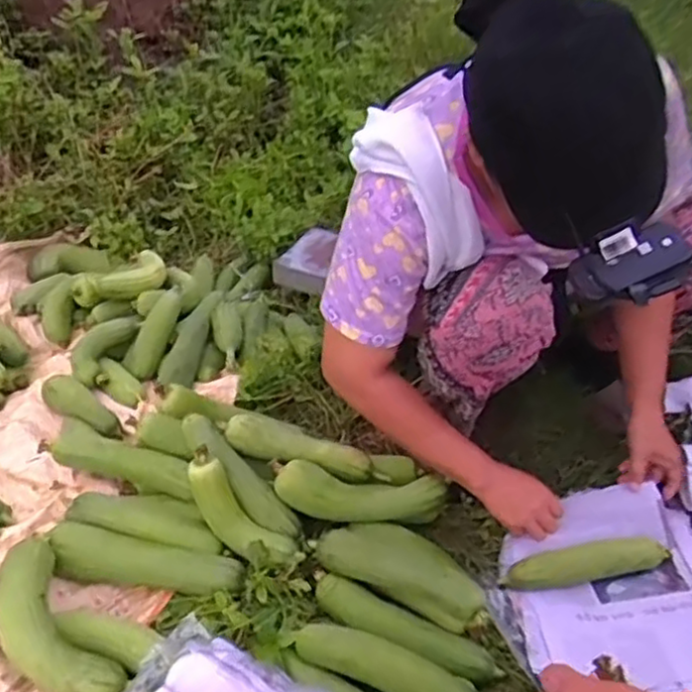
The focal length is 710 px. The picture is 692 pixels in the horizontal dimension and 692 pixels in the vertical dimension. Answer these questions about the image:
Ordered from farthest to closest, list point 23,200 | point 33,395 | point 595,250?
point 23,200
point 33,395
point 595,250

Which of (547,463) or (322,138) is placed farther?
(322,138)

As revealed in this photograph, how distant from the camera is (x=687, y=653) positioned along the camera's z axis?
866mm

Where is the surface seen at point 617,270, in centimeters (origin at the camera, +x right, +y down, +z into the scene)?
(24.1, -6.7, 62.8)

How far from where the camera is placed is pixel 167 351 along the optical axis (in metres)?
1.249

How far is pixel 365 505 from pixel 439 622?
19.1 centimetres

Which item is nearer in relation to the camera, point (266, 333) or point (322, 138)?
point (266, 333)

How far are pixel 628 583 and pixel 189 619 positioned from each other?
58.0 centimetres

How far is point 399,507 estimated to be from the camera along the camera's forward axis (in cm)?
103.8

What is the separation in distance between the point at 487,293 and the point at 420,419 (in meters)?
0.215

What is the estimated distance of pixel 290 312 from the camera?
4.524 ft

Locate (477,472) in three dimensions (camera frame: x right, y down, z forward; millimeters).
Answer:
(177, 170, 954)

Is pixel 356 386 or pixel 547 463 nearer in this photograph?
pixel 356 386

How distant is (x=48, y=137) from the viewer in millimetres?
1568

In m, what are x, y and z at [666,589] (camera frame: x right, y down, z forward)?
(0.429, 0.325, 0.947)

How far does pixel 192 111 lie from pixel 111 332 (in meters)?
0.799

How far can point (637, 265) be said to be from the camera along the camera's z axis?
0.631 metres

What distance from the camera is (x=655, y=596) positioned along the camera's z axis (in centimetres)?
93.3

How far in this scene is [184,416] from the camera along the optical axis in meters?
1.024

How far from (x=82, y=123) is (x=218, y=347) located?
81.1 cm

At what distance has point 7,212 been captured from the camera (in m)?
1.429

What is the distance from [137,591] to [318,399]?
16.80 inches

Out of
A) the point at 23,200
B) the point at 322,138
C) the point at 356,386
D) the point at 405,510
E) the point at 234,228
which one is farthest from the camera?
the point at 322,138
